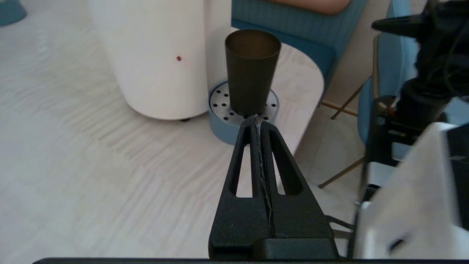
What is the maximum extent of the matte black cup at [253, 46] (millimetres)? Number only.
124
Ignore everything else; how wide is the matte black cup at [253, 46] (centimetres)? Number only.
6.4
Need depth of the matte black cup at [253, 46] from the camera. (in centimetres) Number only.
35.9
